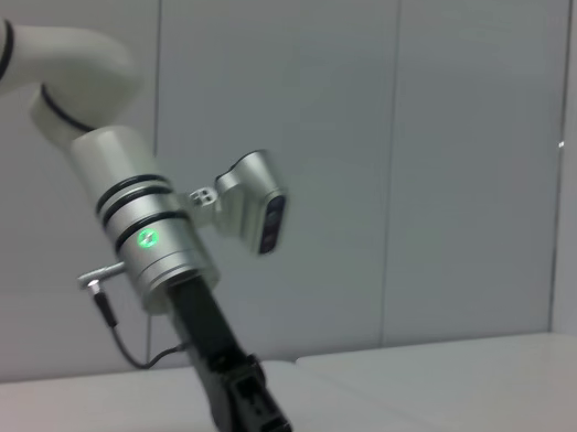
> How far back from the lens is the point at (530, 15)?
1.207 m
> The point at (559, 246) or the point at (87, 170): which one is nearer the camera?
the point at (87, 170)
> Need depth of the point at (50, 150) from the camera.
0.821 m
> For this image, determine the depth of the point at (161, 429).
0.679 m
